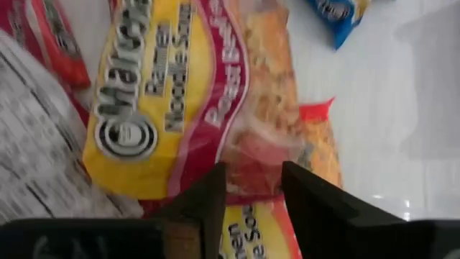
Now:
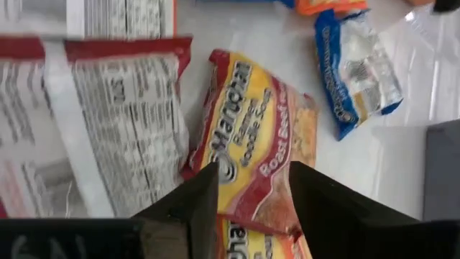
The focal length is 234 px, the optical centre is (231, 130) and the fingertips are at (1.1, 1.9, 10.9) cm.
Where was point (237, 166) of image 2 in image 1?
[158, 126]
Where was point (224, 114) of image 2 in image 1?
[116, 60]
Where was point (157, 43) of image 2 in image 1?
out of view
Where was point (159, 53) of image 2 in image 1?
out of view
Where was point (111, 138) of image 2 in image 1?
out of view
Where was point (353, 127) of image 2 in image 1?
[351, 24]
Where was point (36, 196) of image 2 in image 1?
out of view
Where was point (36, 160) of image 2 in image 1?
out of view
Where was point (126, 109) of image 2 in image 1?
out of view
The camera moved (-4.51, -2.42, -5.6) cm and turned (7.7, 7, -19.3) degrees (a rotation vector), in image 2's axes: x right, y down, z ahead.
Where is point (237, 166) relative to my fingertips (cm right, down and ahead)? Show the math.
Same point in image 1: (158, 126)
Lens distortion: small
Corrected for the turn = (158, 126) rotated by (-7.7, -7, 19.3) degrees = (126, 127)
Disparity in x = 126 - 237 = -111 px
Pixels from centre = 126 - 231 = -105 px
Depth = (focal length * move right - pixels from centre * move ahead) / disparity = (234 * (-4.51) - (-105) * (-5.6)) / (-111) = (-1055.34 - 588) / (-111) = -1643.34 / (-111) = 14.8 cm
Right of the camera = (x - centre x) * depth / focal length = (237 - 231) * 14.8 / 234 = 0.4 cm
Down from the camera = (y - centre y) * depth / focal length = (166 - 130) * 14.8 / 234 = 2.3 cm
From the fingertips = (right, down, depth) - fingertips = (0.4, 2.3, 14.8) - (1.1, 1.9, 10.9) = (-0.7, 0.4, 3.9) cm
Between the fingers? no
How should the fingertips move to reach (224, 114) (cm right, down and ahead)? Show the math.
Same point in image 1: (116, 60)
Lens distortion: small
Corrected for the turn = (116, 60) rotated by (-7.7, -7, 19.3) degrees = (110, 50)
Disparity in x = 110 - 224 = -114 px
Pixels from centre = 110 - 231 = -121 px
Depth = (focal length * move right - pixels from centre * move ahead) / disparity = (234 * (-4.51) - (-121) * (-5.6)) / (-114) = (-1055.34 - 677.6) / (-114) = -1732.94 / (-114) = 15.2 cm
Right of the camera = (x - centre x) * depth / focal length = (224 - 231) * 15.2 / 234 = -0.5 cm
Down from the camera = (y - centre y) * depth / focal length = (114 - 130) * 15.2 / 234 = -1.0 cm
From the fingertips = (right, down, depth) - fingertips = (-0.5, -1.0, 15.2) - (1.1, 1.9, 10.9) = (-1.6, -2.9, 4.3) cm
Between the fingers? no
